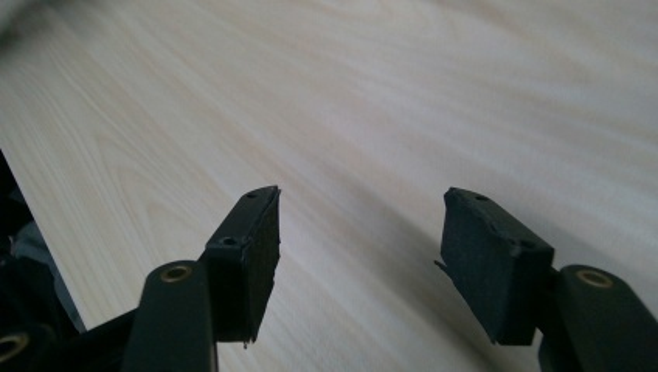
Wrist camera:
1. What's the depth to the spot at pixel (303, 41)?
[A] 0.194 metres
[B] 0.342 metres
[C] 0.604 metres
[A] 0.194 metres
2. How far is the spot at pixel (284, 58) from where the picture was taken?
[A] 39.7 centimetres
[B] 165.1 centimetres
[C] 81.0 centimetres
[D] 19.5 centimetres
[D] 19.5 centimetres
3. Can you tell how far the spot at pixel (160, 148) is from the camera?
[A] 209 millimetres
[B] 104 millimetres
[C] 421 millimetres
[A] 209 millimetres
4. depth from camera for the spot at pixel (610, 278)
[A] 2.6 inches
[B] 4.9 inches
[A] 2.6 inches
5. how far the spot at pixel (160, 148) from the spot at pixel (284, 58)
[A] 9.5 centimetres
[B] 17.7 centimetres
[A] 9.5 centimetres
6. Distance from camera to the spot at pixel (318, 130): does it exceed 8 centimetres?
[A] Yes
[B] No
[A] Yes
